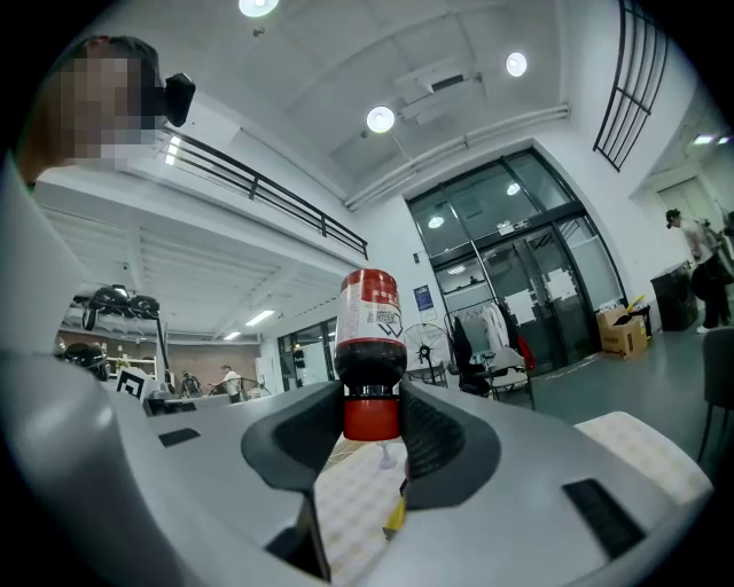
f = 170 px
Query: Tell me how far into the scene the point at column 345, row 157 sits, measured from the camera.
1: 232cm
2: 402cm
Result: 2
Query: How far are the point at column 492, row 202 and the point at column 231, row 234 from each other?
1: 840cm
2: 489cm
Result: 2
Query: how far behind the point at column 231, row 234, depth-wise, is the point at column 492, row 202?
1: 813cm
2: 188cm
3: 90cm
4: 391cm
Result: 2
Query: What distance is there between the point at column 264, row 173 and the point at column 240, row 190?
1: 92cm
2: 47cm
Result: 1
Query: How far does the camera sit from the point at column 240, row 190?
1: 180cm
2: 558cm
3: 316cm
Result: 1
